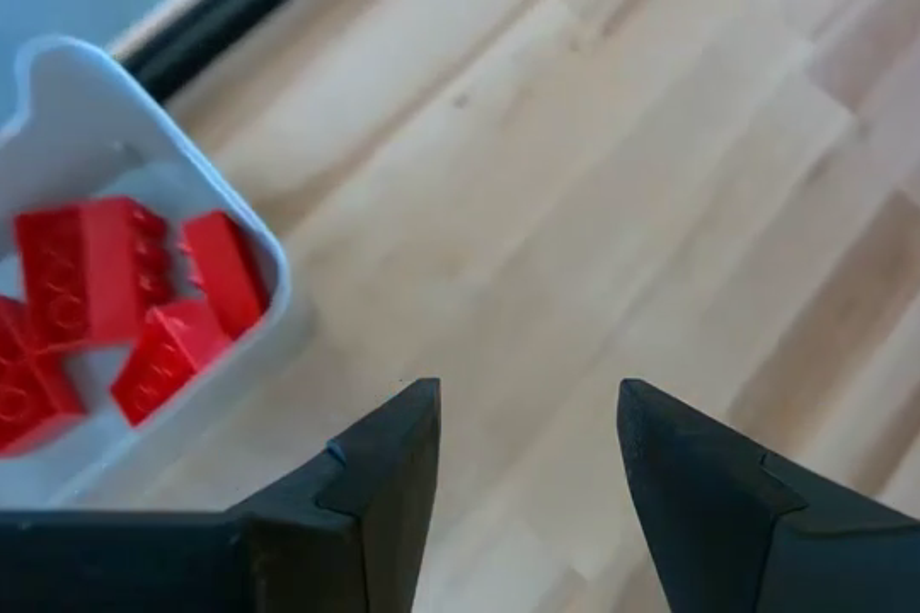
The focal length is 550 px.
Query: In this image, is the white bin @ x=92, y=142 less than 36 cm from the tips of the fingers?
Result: yes
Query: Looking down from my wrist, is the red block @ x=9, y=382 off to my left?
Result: yes
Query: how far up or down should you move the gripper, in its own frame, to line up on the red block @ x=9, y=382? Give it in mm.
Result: 53 mm down
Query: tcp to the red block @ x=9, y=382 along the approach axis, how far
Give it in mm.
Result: roughly 112 mm
